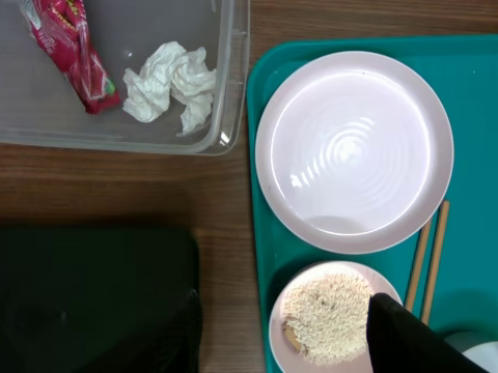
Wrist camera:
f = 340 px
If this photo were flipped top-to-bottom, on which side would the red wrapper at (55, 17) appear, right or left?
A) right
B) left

B) left

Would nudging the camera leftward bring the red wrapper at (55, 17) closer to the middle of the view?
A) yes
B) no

A) yes

